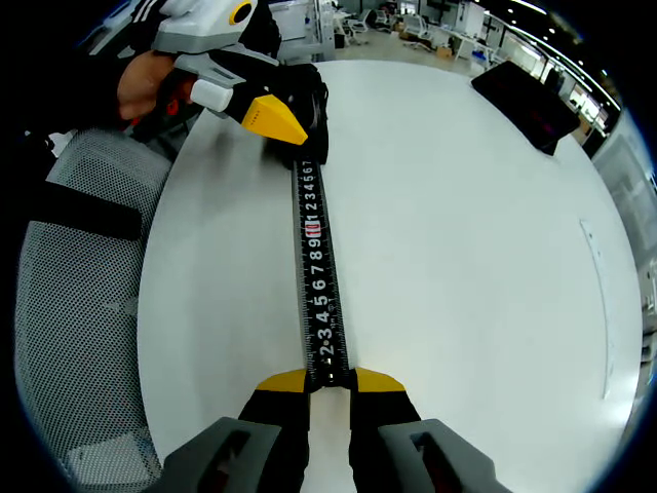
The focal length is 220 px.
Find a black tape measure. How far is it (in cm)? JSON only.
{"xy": [326, 362], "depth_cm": 10.9}
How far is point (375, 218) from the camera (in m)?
0.157
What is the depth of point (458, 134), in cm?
19.0
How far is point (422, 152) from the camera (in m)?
0.179
